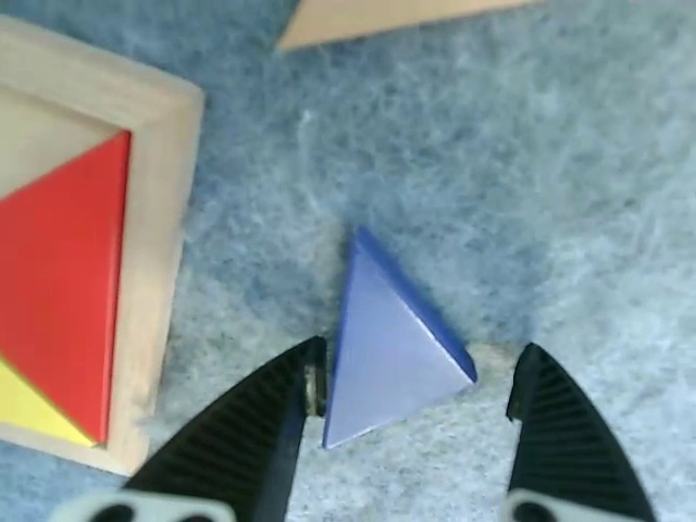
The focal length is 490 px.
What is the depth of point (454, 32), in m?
0.088
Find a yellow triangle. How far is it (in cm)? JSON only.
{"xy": [25, 408], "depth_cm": 13.6}
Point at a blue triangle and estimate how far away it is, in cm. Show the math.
Pixel: (399, 361)
Opposite edges: (338, 337), (468, 356)
Span in pixels = sqrt((468 - 338)**2 + (356 - 337)**2) = 131 px
True span ~ 3.3 cm
Depth = focal length * true span / span in pixels = 490 * 3.3 / 131 = 12.3 cm
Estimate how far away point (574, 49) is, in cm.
8.8
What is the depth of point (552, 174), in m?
0.100
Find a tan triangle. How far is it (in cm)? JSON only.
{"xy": [320, 21], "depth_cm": 8.0}
